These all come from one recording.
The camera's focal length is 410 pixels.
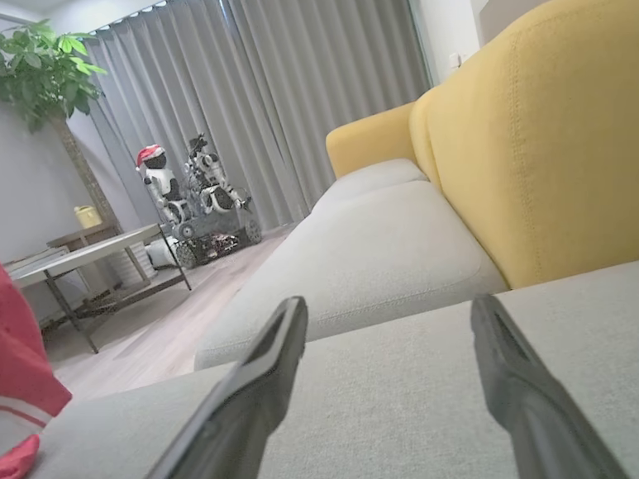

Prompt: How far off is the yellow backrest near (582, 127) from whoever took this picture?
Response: Around 18.3in

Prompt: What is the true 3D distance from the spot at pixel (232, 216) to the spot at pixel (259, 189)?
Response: Around 20.0in

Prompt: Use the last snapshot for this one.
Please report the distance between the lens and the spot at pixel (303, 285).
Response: Around 29.9in

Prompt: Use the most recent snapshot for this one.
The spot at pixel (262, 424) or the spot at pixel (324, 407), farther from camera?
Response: The spot at pixel (324, 407)

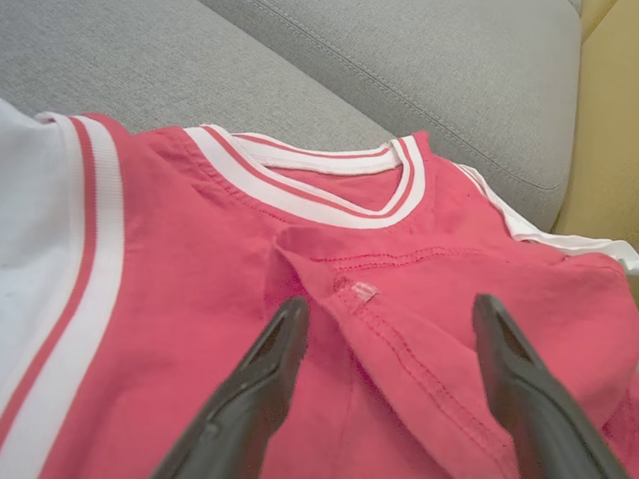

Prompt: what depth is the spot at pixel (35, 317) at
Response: Around 5.3in

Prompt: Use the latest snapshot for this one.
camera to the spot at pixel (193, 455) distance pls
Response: Around 2.6in

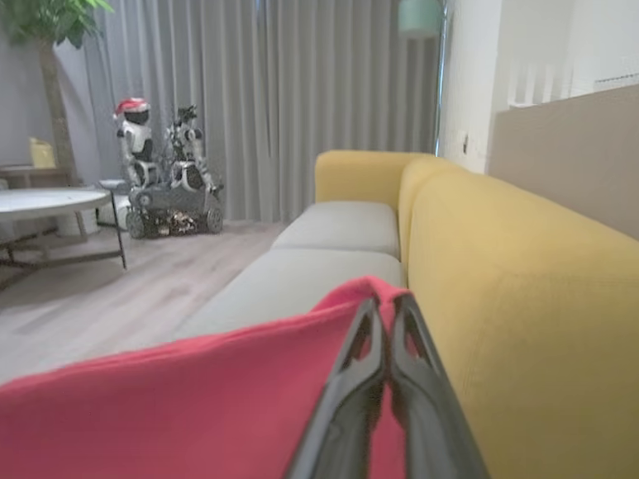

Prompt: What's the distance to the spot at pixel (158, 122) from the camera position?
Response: Around 149.3in

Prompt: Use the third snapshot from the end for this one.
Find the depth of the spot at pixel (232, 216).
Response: Around 141.2in

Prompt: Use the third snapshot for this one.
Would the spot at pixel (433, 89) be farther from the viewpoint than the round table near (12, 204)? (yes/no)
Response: Yes

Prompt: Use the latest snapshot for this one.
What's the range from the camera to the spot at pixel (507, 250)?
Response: Around 18.5in

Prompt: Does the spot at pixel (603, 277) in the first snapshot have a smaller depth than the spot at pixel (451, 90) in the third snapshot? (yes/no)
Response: Yes

